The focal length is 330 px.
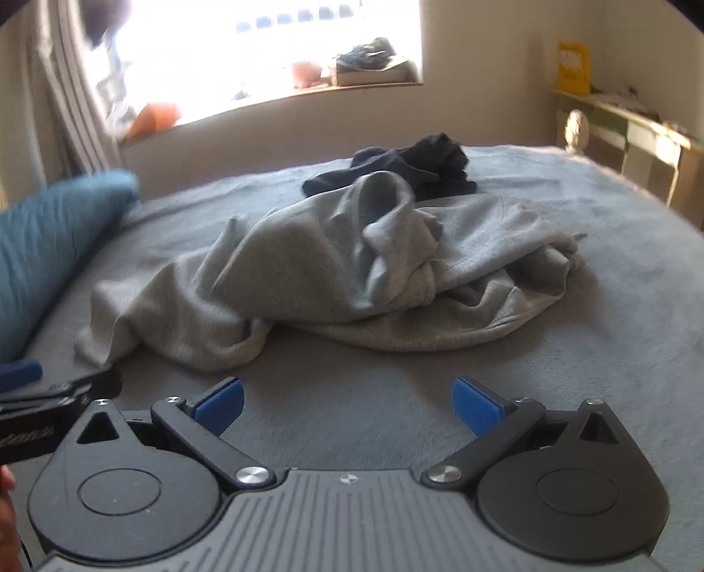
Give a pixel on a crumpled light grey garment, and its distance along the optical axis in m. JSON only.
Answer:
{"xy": [334, 268], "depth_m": 0.286}

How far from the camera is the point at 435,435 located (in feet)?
0.703

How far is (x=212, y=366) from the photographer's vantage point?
10.77 inches

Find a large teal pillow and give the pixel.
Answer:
(48, 246)

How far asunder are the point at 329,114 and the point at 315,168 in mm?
686

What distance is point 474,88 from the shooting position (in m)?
1.140

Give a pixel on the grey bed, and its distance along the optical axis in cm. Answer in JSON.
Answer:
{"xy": [616, 317], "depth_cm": 26.8}

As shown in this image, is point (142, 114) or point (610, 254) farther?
point (142, 114)

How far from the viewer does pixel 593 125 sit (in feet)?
3.184

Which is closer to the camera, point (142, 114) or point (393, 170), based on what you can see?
point (393, 170)

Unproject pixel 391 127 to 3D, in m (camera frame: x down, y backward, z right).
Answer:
(-0.735, -1.231, 0.170)

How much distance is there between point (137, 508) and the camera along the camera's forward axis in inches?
1.57

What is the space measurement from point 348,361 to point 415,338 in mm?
60

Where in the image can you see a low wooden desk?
(637, 131)

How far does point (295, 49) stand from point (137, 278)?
1.728 meters

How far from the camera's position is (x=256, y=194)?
1.942ft

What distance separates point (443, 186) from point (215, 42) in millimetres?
1826

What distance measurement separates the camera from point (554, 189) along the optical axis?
0.510 m

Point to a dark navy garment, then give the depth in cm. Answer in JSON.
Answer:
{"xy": [408, 169], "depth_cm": 42.8}

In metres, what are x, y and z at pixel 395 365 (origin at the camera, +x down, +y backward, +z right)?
(0.052, -0.266, 0.037)

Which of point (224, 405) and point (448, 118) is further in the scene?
point (448, 118)

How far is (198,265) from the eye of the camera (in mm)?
339
